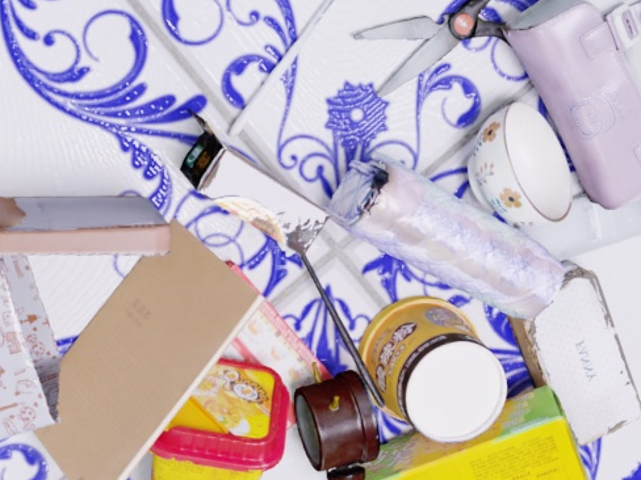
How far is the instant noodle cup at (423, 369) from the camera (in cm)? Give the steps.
Edges: (384, 307), (479, 435)
Actual span ~ 14.3 cm
Apparent span = sqrt((479 - 384)**2 + (435 - 307)**2) = 159 px
Focal length ~ 1210 px
Depth = focal length * actual span / apparent span = 1210 * 14.3 / 159 = 108.8 cm
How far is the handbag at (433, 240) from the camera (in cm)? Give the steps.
Edges: (342, 179), (555, 297)
Actual span ~ 21.1 cm
Apparent span = sqrt((555 - 342)**2 + (297 - 179)**2) = 244 px
Depth = focal length * actual span / apparent span = 1210 * 21.1 / 244 = 104.6 cm
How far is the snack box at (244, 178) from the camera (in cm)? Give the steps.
Edges: (188, 148), (315, 244)
Actual span ~ 13.1 cm
Apparent span = sqrt((315 - 188)**2 + (244 - 148)**2) = 159 px
Depth = focal length * actual span / apparent span = 1210 * 13.1 / 159 = 99.7 cm
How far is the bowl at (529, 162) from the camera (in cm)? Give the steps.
Edges: (522, 101), (522, 225)
Actual span ~ 11.2 cm
Apparent span = 225 - 101 = 124 px
Depth = focal length * actual span / apparent span = 1210 * 11.2 / 124 = 109.3 cm
